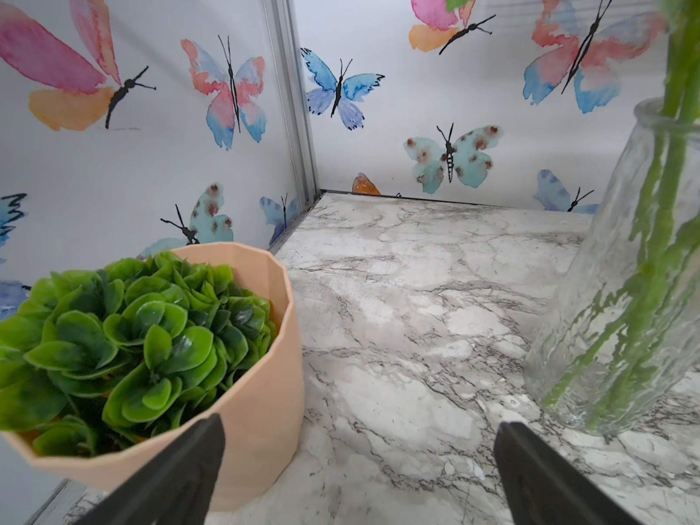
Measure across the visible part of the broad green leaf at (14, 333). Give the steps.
Real size ~ 1.5 cm
Opposite edges: (12, 347), (19, 314)
Size in pixels = sqrt((19 - 12)**2 + (347 - 314)**2) = 34 px
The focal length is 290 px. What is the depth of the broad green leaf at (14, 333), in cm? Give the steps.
Distance = focal length * real size / size in pixels = 290 * 1.5 / 34 = 12.8 cm
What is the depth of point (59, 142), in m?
0.247
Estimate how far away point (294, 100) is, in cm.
49.8
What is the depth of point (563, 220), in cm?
44.0
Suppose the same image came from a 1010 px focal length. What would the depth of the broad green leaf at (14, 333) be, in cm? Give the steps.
Distance = focal length * real size / size in pixels = 1010 * 1.5 / 34 = 44.6 cm
